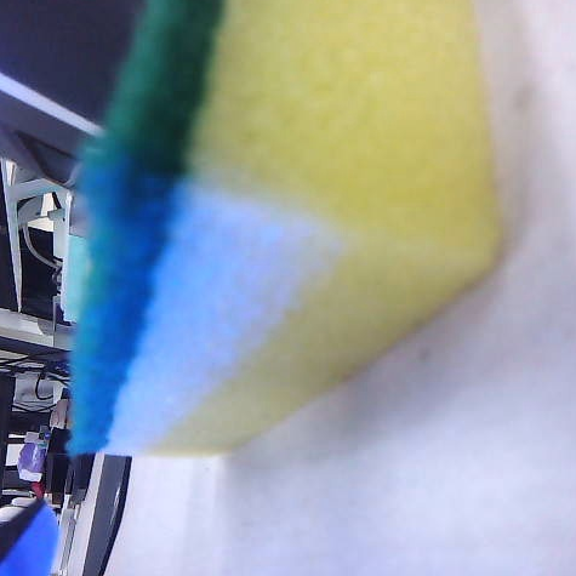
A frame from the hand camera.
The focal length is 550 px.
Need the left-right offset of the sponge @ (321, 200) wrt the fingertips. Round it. Roughly 1 centimeter right for the sponge @ (321, 200).
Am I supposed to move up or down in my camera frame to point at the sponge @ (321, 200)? Go up to aim at the sponge @ (321, 200).
